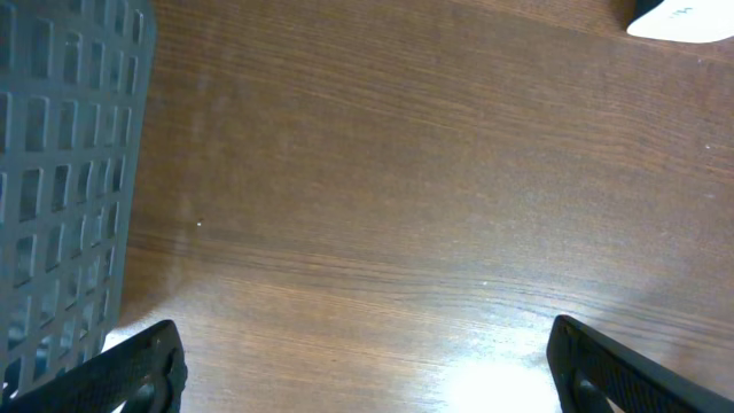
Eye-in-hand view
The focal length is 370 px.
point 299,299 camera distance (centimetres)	35.9
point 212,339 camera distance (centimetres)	36.2
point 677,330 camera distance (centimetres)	38.4
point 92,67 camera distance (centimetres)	23.3
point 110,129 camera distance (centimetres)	27.3
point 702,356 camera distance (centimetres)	39.0
